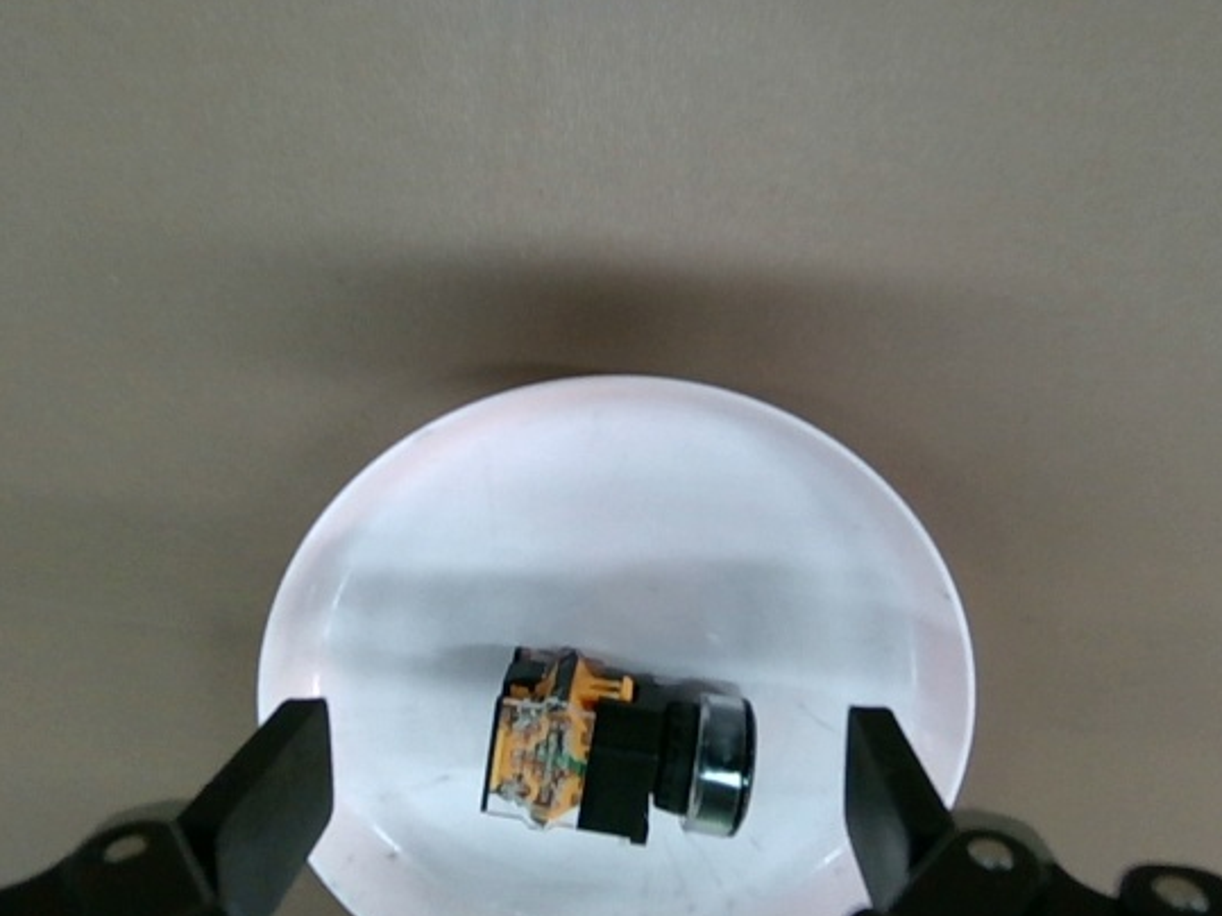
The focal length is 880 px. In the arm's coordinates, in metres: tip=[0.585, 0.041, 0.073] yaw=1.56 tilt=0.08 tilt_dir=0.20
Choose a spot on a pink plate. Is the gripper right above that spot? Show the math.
Pink plate: at (604, 515)
Spot straight below the gripper: (606, 577)
Gap right in the image ≈ 0.000 m
Gap up in the image ≈ 0.017 m
Image right, in the arm's axes = (cos(yaw), sin(yaw)) = (cos(1.56), sin(1.56)) = (0.011, 1.000)
Image up, in the arm's axes = (-sin(yaw), cos(yaw)) = (-1.000, 0.011)
Move = gap right × image right + gap up × image up = 0.000 × (0.011, 1.000) + 0.017 × (-1.000, 0.011) = (-0.017, 0.000) m
New position = tip + move = (0.585, 0.041) + (-0.017, 0.000) = (0.568, 0.041) m
Distance to move = √((-0.017)² + 0.000²) = 0.017 m
Lined up (within 0.02 m)? 0.017 < 0.02, so yes
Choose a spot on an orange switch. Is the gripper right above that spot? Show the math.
Orange switch: at (604, 747)
Spot straight below the gripper: (606, 577)
Gap right in the image ≈ -0.001 m
Gap up in the image ≈ -0.034 m
Image right, in the arm's axes = (cos(yaw), sin(yaw)) = (cos(1.56), sin(1.56)) = (0.011, 1.000)
Image up, in the arm's axes = (-sin(yaw), cos(yaw)) = (-1.000, 0.011)
Move = gap right × image right + gap up × image up = -0.001 × (0.011, 1.000) + (-0.034) × (-1.000, 0.011) = (0.034, -0.001) m
New position = tip + move = (0.585, 0.041) + (0.034, -0.001) = (0.619, 0.040) m
Distance to move = √(0.034² + (-0.001)²) = 0.034 m
Lined up (within 0.02 m)? 0.034 ≥ 0.02, so no
